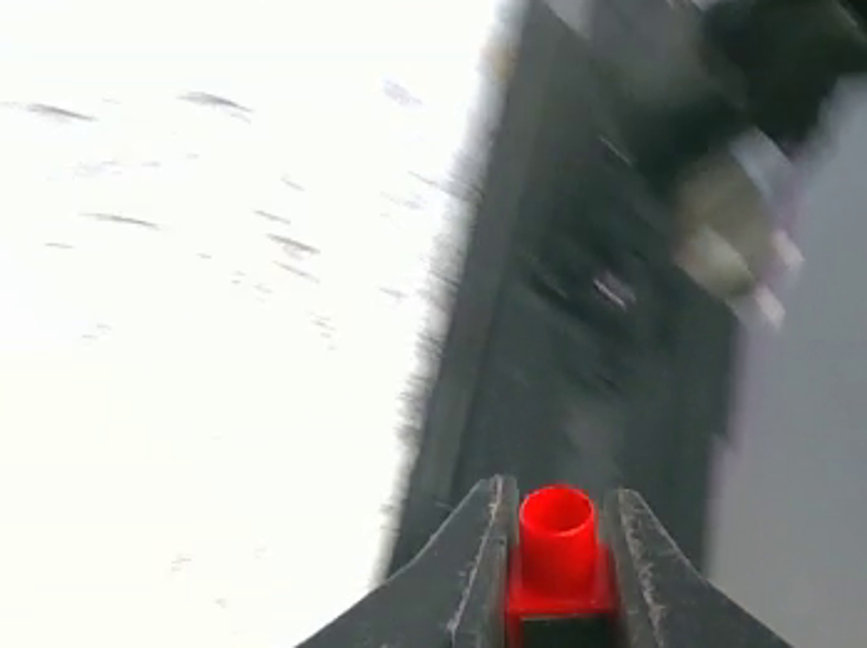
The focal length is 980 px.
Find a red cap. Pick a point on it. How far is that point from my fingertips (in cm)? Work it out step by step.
Where the fingertips would meet: pixel (560, 507), depth: about 14.9 cm
Red cap: pixel (557, 540), depth: about 11.8 cm
Forward = object depth - fingertip depth = 11.8 - 14.9 = -3.1 cm
Right of the fingertips: about 0.0 cm
Down from the fingertips: about 0.0 cm
Total distance = sqrt(forward^2 + right^2 + down^2) = sqrt((-3.1)^2 + 0.0^2 + 0.0^2) = 3.1 cm
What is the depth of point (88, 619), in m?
0.22
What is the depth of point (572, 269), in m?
0.36
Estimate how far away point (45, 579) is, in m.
0.22
